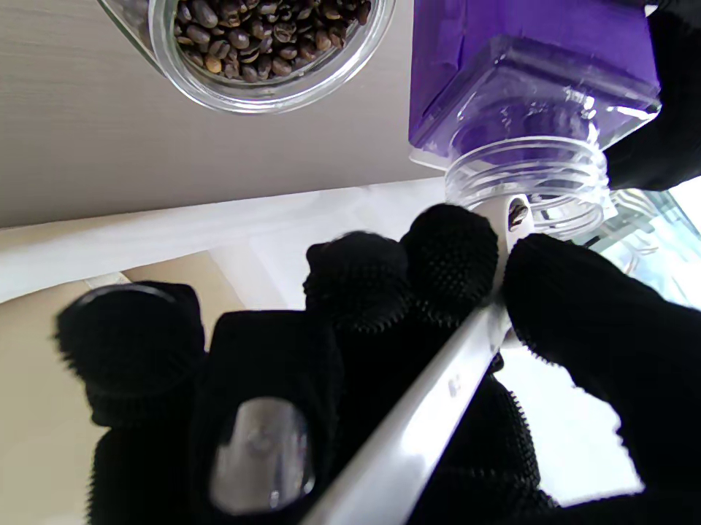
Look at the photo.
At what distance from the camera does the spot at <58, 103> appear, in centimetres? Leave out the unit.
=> 28.5
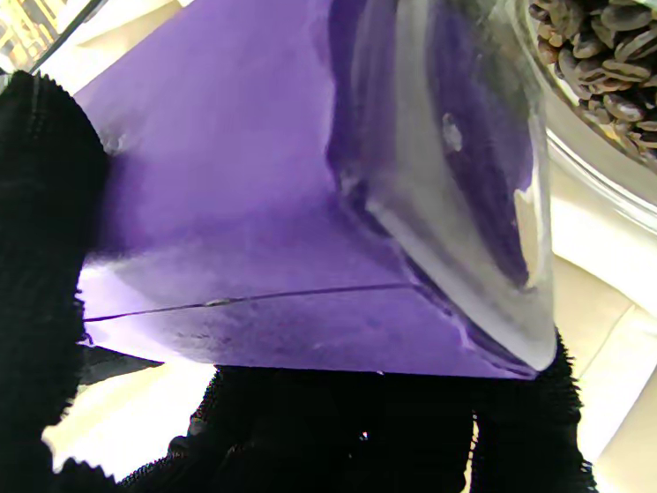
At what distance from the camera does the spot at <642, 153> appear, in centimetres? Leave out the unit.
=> 15.7
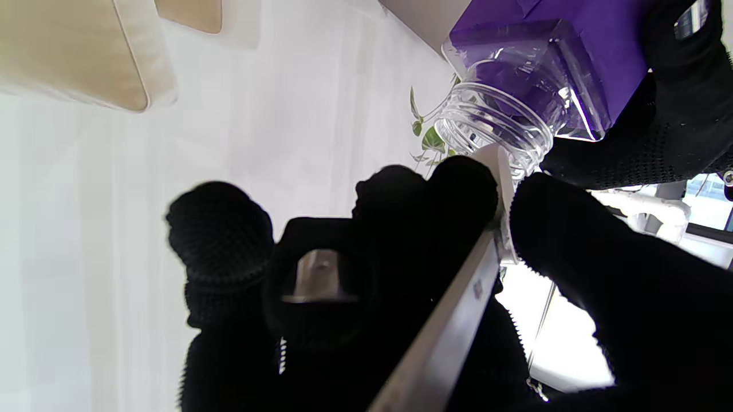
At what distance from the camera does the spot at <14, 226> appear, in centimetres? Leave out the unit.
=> 25.5
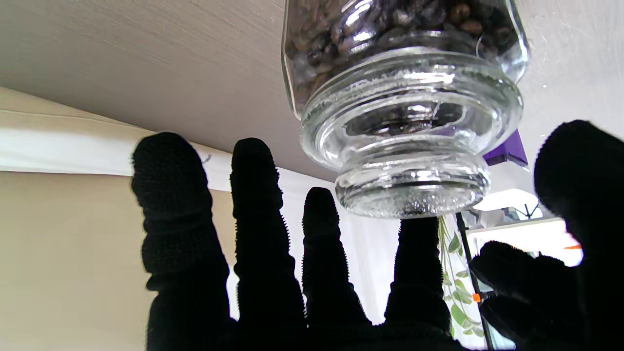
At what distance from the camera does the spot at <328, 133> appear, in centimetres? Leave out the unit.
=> 10.3
